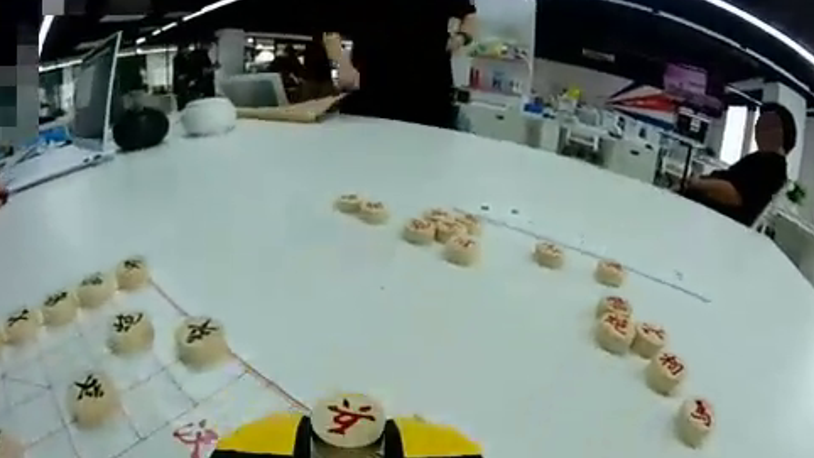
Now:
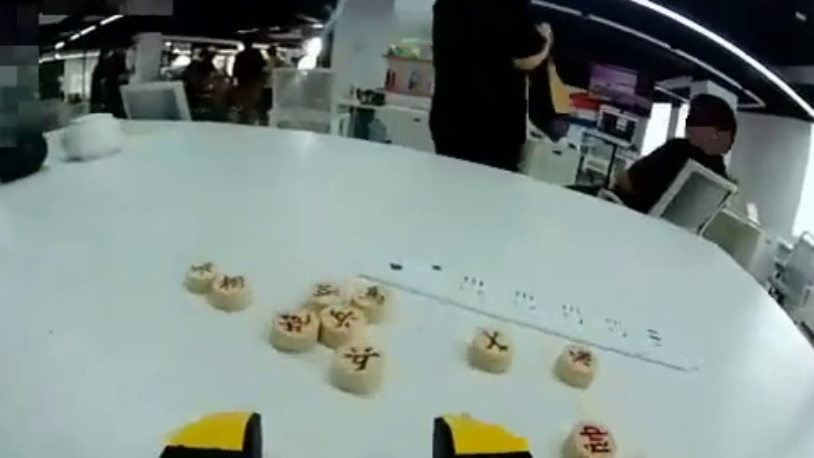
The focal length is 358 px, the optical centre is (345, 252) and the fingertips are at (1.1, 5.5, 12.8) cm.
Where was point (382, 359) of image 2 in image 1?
[478, 246]
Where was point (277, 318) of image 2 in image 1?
[409, 223]
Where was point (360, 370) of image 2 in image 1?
[464, 250]
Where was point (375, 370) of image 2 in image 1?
[475, 254]
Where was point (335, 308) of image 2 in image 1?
[445, 220]
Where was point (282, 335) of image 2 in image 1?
[411, 232]
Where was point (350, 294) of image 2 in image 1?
[454, 216]
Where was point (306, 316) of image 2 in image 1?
[427, 223]
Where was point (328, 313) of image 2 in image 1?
[441, 223]
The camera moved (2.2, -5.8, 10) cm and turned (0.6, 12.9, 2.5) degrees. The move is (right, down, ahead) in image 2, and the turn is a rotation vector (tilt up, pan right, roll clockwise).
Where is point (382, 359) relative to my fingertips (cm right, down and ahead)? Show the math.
Match in image 1: (478, 246)
Lens distortion: small
Without the rotation = (478, 246) rotated by (-0.6, -12.9, -2.5) degrees = (392, 246)
Disparity in y = 246 - 359 = -113 px
Pixels from centre = 246 - 252 = -6 px
Depth = (focal length · move down - pixels from centre · move ahead) / disparity = (358 · (-5.8) - (-6) · 10) / (-113) = (-2076.4 - (-60)) / (-113) = -2016.4 / (-113) = 17.8 cm
Right of the camera ≈ 1.9 cm
Down from the camera ≈ 5.6 cm
From the fingertips = (right, down, depth) - fingertips = (1.9, 5.6, 17.8) - (1.1, 5.5, 12.8) = (0.8, 0.1, 5.0) cm
Between the fingers? no
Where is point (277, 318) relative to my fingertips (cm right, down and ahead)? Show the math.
Match in image 1: (409, 223)
Lens distortion: small
Without the rotation = (409, 223) rotated by (-0.6, -12.9, -2.5) degrees = (327, 226)
Disparity in y = 226 - 318 = -92 px
Pixels from centre = 226 - 252 = -26 px
Depth = (focal length · move down - pixels from centre · move ahead) / disparity = (358 · (-5.8) - (-26) · 10) / (-92) = (-2076.4 - (-260)) / (-92) = -1816.4 / (-92) = 19.7 cm
Right of the camera ≈ -3.8 cm
Down from the camera ≈ 3.8 cm
From the fingertips = (right, down, depth) - fingertips = (-3.8, 3.8, 19.7) - (1.1, 5.5, 12.8) = (-4.9, -1.7, 6.9) cm
Between the fingers? no
